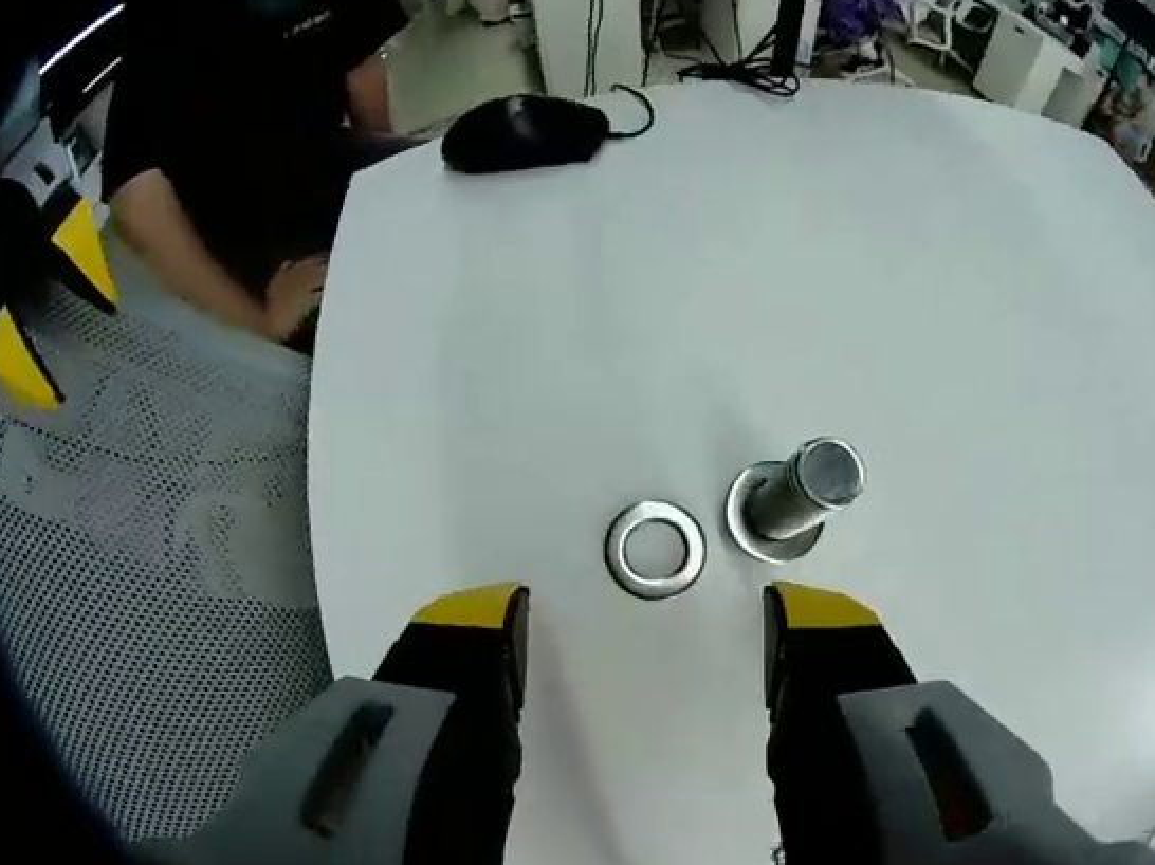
- Once the picture is rotated 180 degrees, which would have the larger top-origin y pixel value, the silver washer at pixel (650, 510) or the black mouse?
- the black mouse
- Looking from the bottom of the picture upward, is the black mouse seen earlier than the silver washer at pixel (650, 510)?
- no
